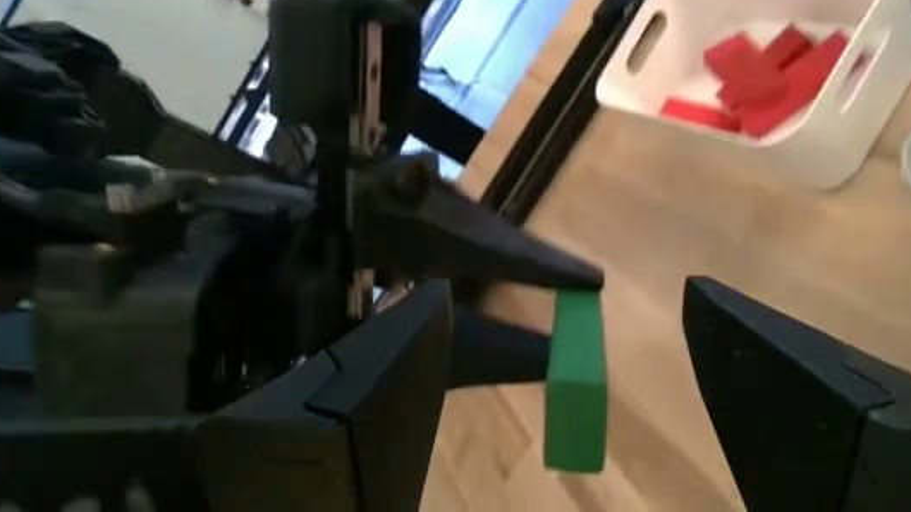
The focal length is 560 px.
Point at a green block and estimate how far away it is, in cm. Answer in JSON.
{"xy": [576, 351], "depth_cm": 14.0}
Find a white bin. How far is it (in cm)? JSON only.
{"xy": [707, 4], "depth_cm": 46.8}
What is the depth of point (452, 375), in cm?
19.2
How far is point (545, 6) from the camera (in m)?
2.68
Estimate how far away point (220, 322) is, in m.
0.15
